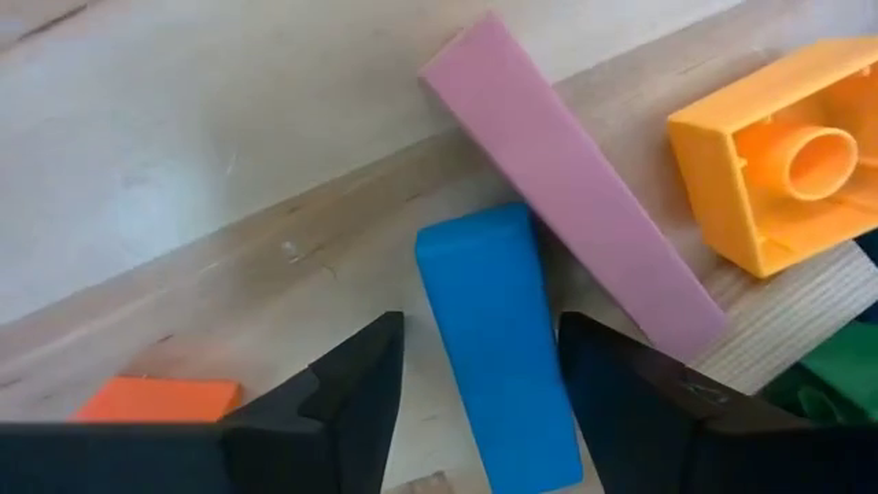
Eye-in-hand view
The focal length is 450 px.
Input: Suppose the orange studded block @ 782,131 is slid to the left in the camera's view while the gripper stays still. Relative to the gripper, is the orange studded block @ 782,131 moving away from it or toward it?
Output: toward it
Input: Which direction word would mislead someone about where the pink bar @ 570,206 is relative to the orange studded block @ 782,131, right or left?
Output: right
